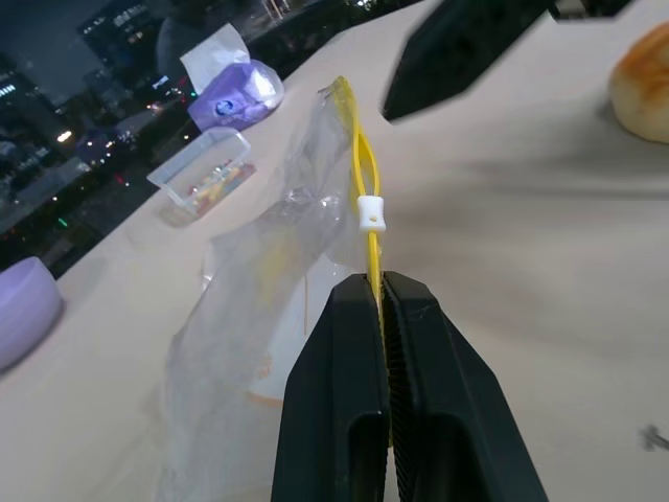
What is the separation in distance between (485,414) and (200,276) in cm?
28.7

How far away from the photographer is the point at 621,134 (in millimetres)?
215

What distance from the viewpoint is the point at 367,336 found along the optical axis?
71 millimetres

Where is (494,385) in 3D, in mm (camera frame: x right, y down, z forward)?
(24, 21, 65)

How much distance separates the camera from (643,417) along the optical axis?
12.2cm

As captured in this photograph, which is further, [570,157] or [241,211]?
[241,211]

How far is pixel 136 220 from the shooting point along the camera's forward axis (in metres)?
0.534

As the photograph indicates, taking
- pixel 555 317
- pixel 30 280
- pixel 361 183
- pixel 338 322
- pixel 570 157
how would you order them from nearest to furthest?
1. pixel 338 322
2. pixel 361 183
3. pixel 555 317
4. pixel 570 157
5. pixel 30 280

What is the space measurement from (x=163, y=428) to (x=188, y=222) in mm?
267

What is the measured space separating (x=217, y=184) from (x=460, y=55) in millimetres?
348

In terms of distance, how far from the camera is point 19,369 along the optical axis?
1.185 ft

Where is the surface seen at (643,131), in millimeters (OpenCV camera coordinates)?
(146, -59, 201)

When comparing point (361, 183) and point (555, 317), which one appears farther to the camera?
point (555, 317)

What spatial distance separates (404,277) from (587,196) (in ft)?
0.493

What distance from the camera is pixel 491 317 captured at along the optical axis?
0.169m

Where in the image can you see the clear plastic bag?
(268, 313)

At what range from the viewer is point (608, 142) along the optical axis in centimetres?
21.4

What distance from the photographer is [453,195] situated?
0.780 ft
